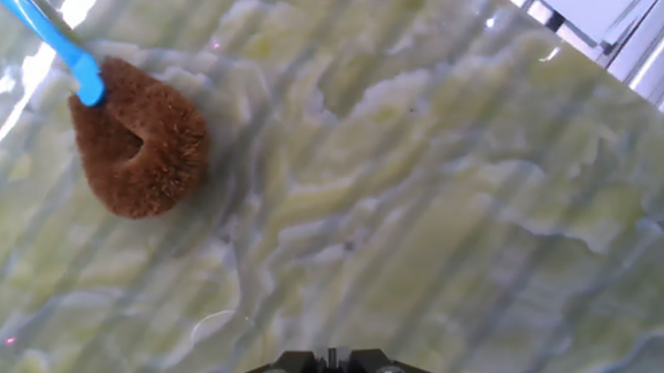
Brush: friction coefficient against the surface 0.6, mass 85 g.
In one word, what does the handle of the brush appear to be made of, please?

Plastic

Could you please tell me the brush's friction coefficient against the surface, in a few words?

It is 0.6.

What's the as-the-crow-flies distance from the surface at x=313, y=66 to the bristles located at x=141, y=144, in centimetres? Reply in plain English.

Roughly 11.9 centimeters in a straight line.

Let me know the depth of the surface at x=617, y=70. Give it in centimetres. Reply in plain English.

About 38.4 centimeters from the camera.

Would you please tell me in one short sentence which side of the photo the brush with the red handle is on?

The brush is on the left side, but its handle is blue, not red.

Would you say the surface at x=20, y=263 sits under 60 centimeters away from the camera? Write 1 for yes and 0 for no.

1

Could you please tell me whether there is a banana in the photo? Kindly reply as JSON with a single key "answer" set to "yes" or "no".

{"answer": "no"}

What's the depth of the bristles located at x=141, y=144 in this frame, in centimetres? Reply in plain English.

It's about 36.7 centimeters away.

